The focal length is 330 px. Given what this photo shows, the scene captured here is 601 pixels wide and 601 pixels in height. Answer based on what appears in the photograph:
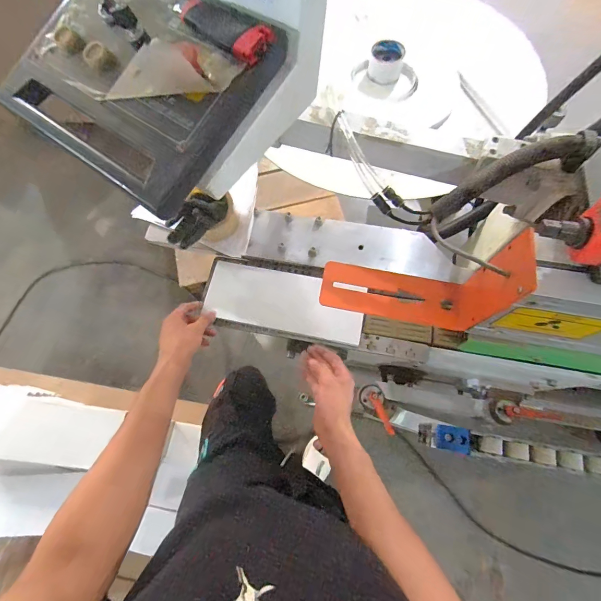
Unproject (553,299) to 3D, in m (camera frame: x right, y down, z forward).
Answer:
(0.285, -0.001, 0.373)

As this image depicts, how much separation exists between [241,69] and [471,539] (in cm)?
159.7

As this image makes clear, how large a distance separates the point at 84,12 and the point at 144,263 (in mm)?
1366

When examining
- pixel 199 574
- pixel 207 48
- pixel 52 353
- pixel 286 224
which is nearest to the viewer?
pixel 199 574

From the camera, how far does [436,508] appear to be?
1.310m

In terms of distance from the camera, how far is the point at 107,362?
1.577 meters

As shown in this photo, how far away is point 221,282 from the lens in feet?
2.079

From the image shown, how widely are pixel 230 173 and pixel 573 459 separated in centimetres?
67.6

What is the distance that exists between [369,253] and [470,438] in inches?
14.57

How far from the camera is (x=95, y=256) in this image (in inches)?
67.15

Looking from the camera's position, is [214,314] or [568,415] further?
[568,415]

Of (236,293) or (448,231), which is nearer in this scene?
(236,293)

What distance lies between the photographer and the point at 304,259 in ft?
2.121

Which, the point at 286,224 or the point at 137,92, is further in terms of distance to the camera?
the point at 286,224

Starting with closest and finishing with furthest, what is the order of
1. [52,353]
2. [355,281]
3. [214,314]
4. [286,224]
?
[355,281] → [214,314] → [286,224] → [52,353]

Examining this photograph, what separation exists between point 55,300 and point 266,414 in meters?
1.487

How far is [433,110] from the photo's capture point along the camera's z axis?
796 millimetres

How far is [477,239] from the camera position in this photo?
68.3 centimetres

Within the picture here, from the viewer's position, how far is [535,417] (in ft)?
4.413

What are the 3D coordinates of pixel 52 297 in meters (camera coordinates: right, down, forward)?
(-1.235, -0.017, 1.646)

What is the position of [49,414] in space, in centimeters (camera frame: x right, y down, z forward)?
(-79.8, 36.3, 105.2)

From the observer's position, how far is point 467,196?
1.524ft

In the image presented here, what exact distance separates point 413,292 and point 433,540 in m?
1.235
